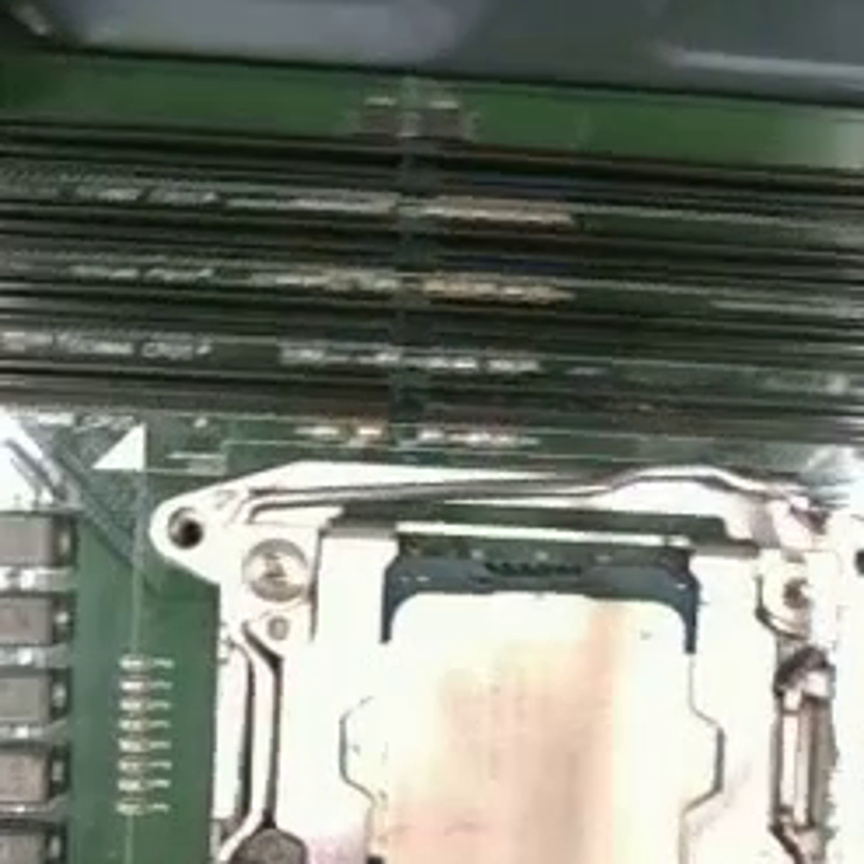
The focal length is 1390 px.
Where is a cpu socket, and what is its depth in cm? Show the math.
Pixel: (526, 739)
Endpoints: (213, 743), (825, 749)
Size in the image = √((825 − 213)² + (749 − 743)²) = 612 px
Physical size ≈ 8.4 cm
Distance = focal length × physical size / size in the image = 1390 × 8.4 / 612 = 19.1 cm
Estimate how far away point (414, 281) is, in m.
0.188
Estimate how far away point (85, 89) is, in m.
0.185
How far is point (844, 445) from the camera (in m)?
0.194
